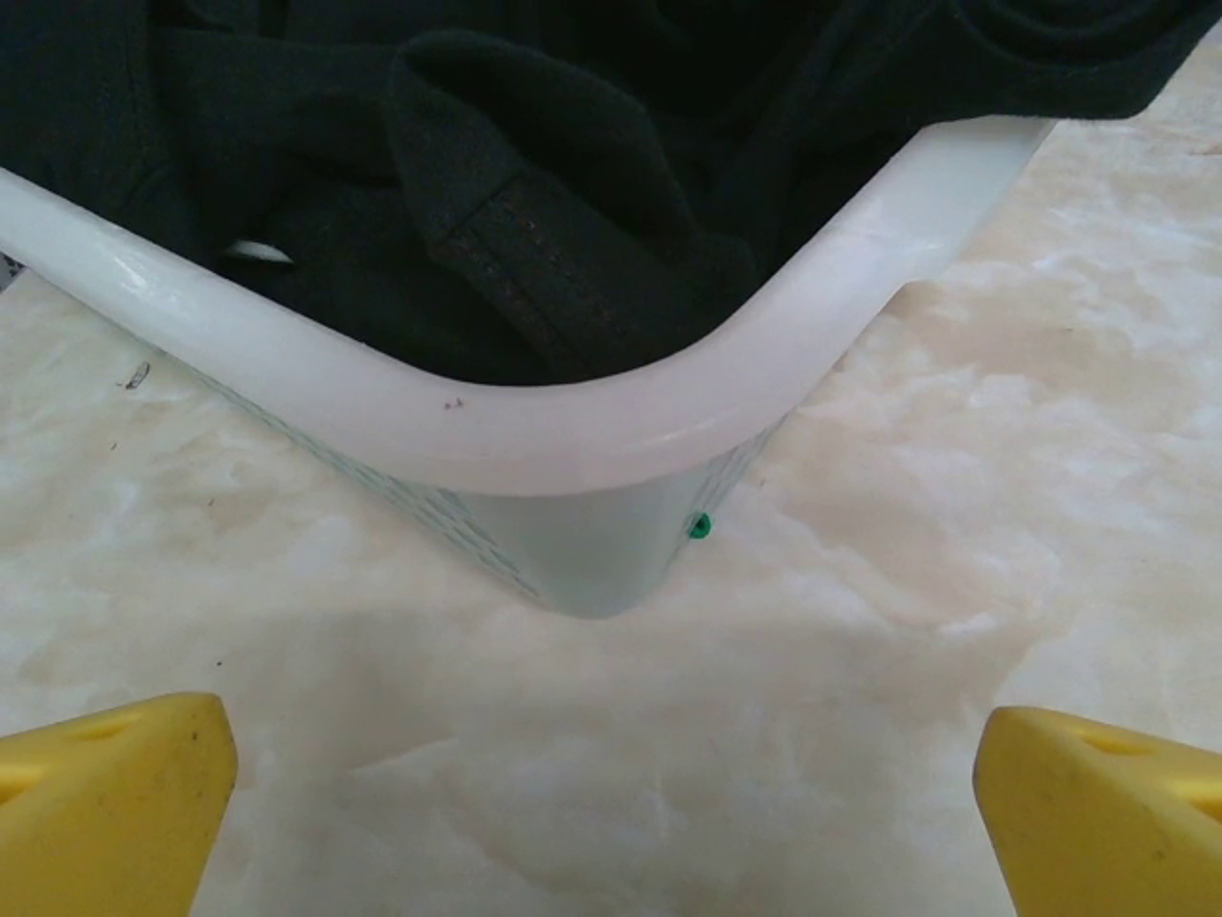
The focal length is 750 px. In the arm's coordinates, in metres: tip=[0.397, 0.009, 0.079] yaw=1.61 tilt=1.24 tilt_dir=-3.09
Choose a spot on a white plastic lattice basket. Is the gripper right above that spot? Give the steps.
White plastic lattice basket: pixel (573, 413)
Going straight down, the gripper lands at: (621, 894)
Error right in the image ≈ -0.002 m
Error up in the image ≈ 0.024 m
Image right, in the arm's axes = (cos(yaw), sin(yaw)) = (cos(1.61), sin(1.61)) = (-0.039, 0.999)
Image up, in the arm's axes = (-sin(yaw), cos(yaw)) = (-0.999, -0.039)
Move = error right × image right + error up × image up = -0.002 × (-0.039, 0.999) + 0.024 × (-0.999, -0.039) = (-0.024, -0.003) m
Target = tip + move = (0.397, 0.009) + (-0.024, -0.003) = (0.373, 0.006) m
Length of the move = √((-0.024)² + (-0.003)²) = 0.024 m
Lined up (within 0.02 m)? 0.024 ≥ 0.02, so no
